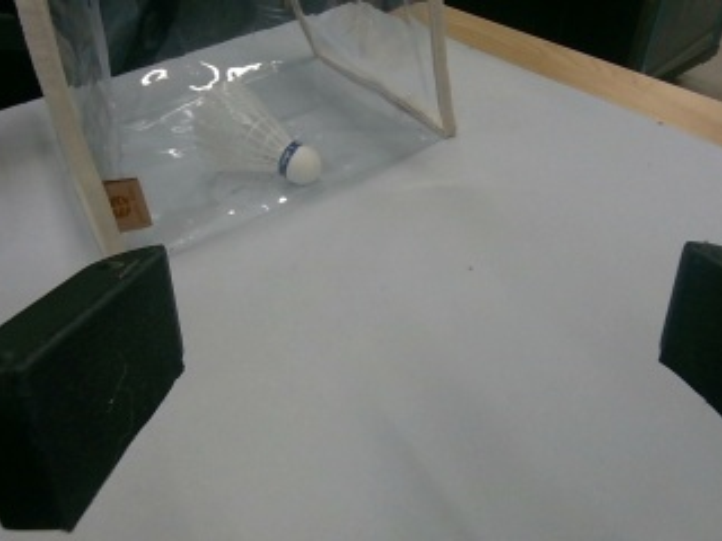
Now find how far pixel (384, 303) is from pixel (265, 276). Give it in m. approximately 0.072 meters
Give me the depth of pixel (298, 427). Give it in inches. approximately 8.5 inches
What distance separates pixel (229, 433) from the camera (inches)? approximately 8.5 inches
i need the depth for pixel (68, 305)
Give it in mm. approximately 69 millimeters
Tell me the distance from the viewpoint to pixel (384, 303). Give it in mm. approximately 258 millimeters
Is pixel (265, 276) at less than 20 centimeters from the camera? no
